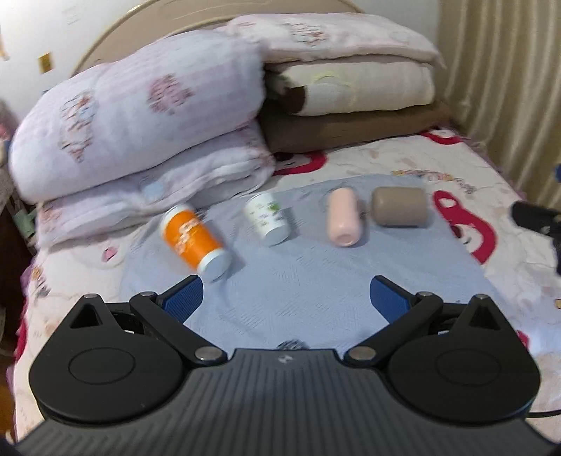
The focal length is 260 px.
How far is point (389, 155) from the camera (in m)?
0.692
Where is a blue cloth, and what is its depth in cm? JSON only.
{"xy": [304, 288], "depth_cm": 41.2}
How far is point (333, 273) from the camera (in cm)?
42.9
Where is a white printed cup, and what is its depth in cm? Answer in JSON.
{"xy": [263, 213], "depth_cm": 46.1}
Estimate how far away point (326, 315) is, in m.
0.375
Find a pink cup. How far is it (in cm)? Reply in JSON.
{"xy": [343, 219], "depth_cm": 44.3}
